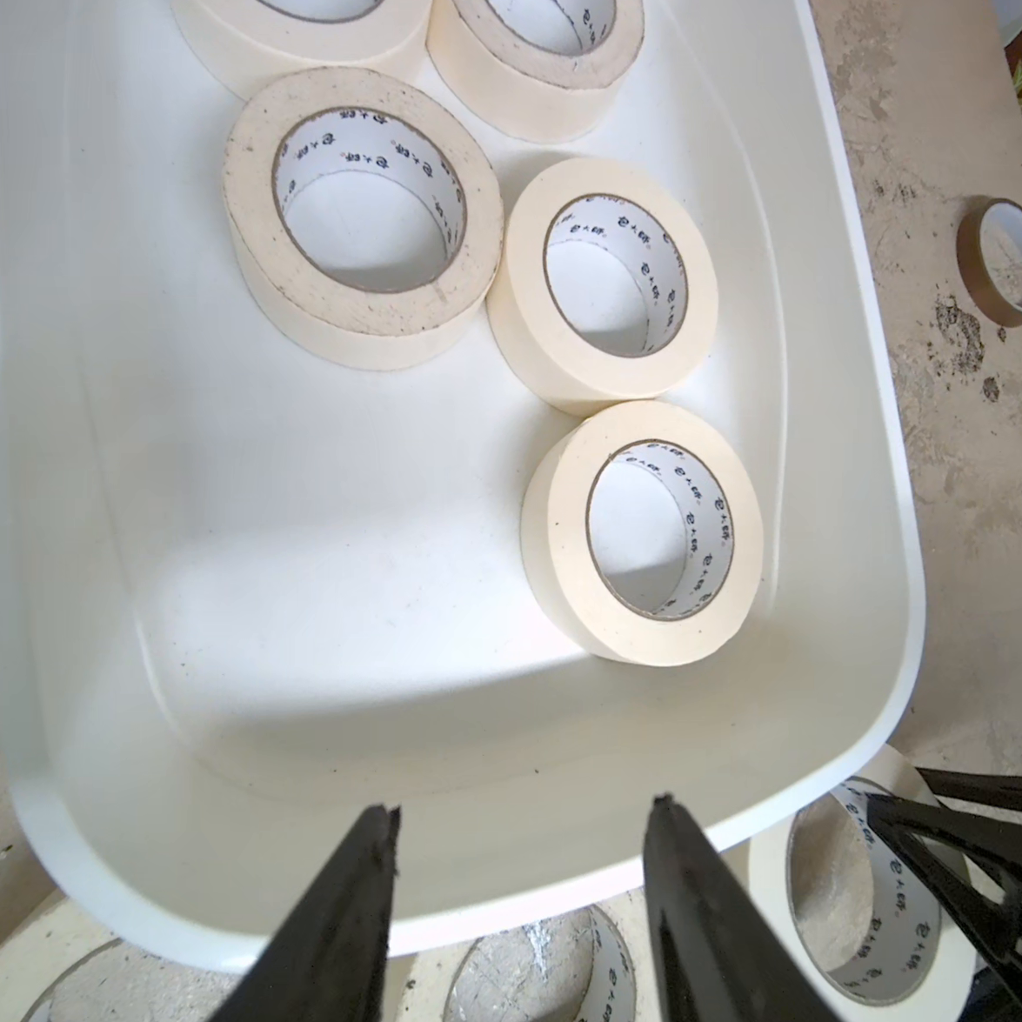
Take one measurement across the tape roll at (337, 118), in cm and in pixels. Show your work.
True span ≈ 11.6 cm
Opposite edges: (236, 246), (499, 187)
Span in the image = sqrt((499 - 236)^2 + (246 - 187)^2) = 270 px
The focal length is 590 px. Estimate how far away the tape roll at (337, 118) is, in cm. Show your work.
Depth = focal length * true span / span in the image = 590 * 11.6 / 270 = 25.3 cm
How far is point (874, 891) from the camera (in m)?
0.29
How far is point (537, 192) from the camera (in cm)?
27.8
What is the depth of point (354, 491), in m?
0.26
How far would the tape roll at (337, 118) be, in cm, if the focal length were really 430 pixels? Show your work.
Depth = focal length * true span / span in the image = 430 * 11.6 / 270 = 18.5 cm
